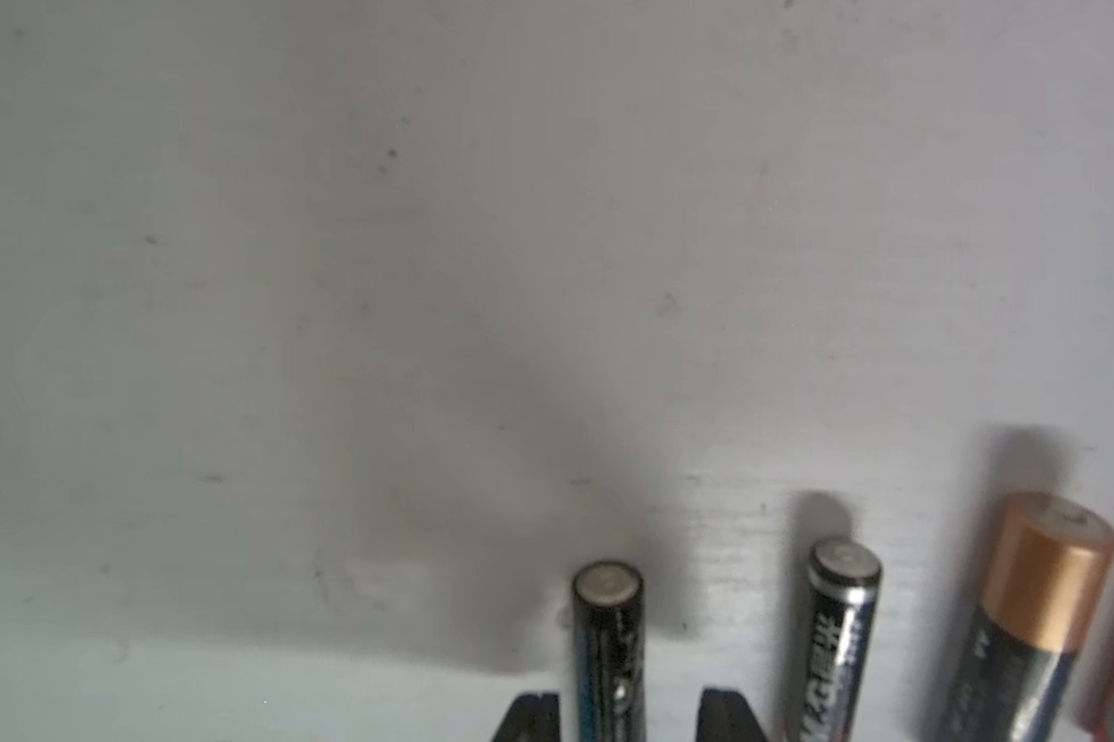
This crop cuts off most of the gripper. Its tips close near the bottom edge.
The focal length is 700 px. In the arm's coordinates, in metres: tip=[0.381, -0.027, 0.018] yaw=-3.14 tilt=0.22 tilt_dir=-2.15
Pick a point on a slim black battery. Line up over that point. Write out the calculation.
Slim black battery: pixel (608, 686)
Spot straight below the gripper: (637, 721)
Error right in the image ≈ -0.003 m
Error up in the image ≈ 0.006 m
Image right, in the arm's axes = (cos(yaw), sin(yaw)) = (cos(-3.14), sin(-3.14)) = (-1.000, -0.002)
Image up, in the arm's axes = (-sin(yaw), cos(yaw)) = (0.002, -1.000)
Move = error right × image right + error up × image up = -0.003 × (-1.000, -0.002) + 0.006 × (0.002, -1.000) = (0.003, -0.006) m
New position = tip + move = (0.381, -0.027) + (0.003, -0.006) = (0.384, -0.033) m
Distance to move = √(0.003² + (-0.006)²) = 0.007 m
Lined up before the move (within 0.02 m)? 0.007 < 0.02, so yes
